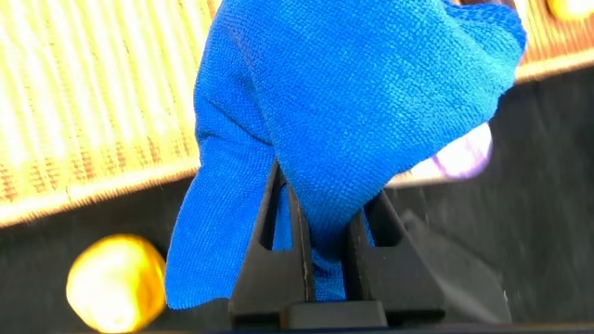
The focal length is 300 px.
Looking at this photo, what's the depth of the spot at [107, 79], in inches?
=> The camera is 10.7 in from the spot at [107, 79].
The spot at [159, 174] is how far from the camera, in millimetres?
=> Approximately 271 mm.
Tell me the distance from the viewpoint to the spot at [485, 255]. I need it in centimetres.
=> Around 38.2 cm.
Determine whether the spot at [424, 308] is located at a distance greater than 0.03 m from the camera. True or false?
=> true
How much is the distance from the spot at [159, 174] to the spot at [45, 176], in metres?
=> I get 0.091 m.
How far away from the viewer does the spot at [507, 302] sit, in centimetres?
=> Looks like 35.1 cm.
